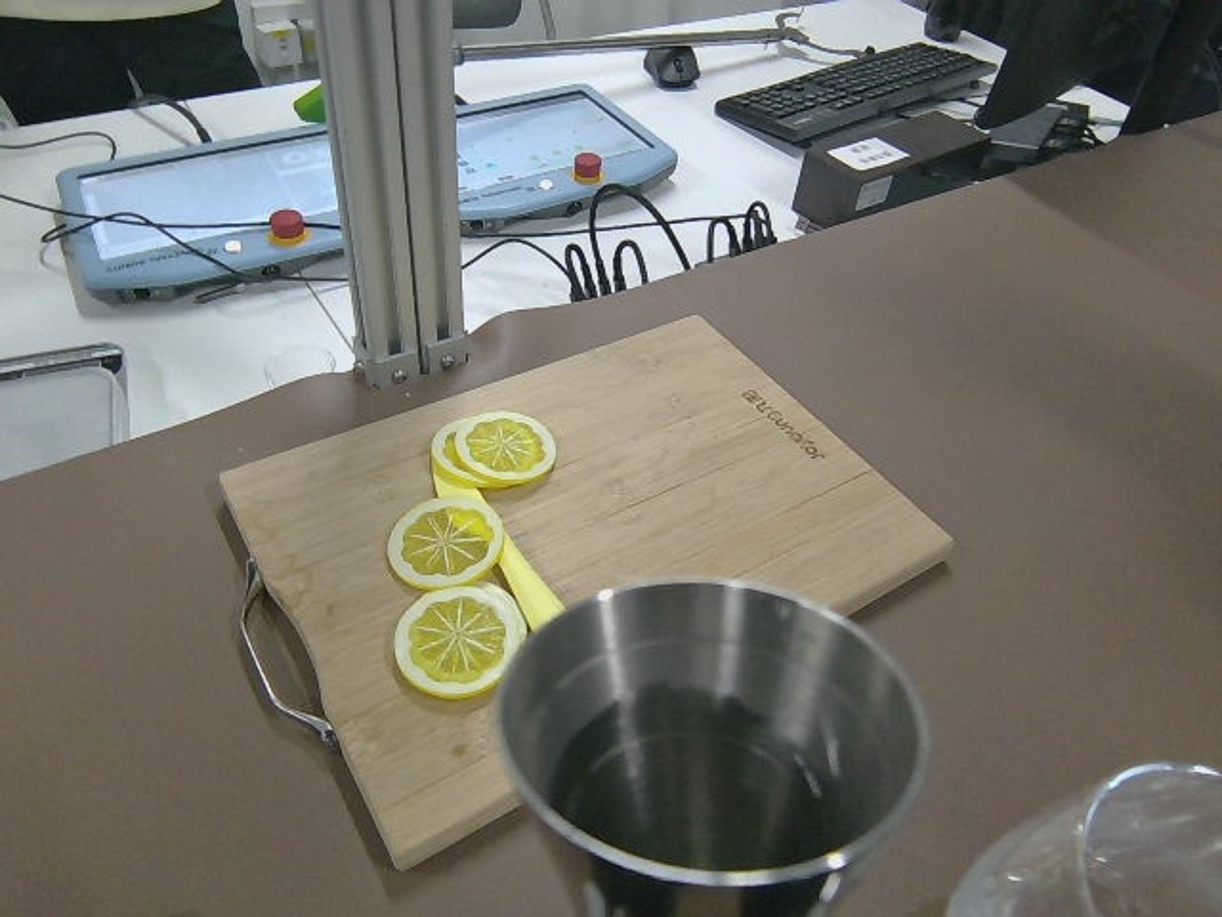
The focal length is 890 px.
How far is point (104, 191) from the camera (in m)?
0.843
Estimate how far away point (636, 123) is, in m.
1.031
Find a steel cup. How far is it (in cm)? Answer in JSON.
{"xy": [715, 744], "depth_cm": 22.4}
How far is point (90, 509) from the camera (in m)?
0.477
